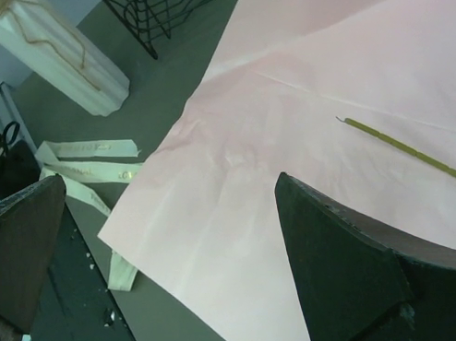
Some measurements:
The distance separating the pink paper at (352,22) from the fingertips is 37.3 cm.
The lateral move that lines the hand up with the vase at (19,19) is 17.7 cm left.
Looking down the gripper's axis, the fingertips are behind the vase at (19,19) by 28.3 cm.
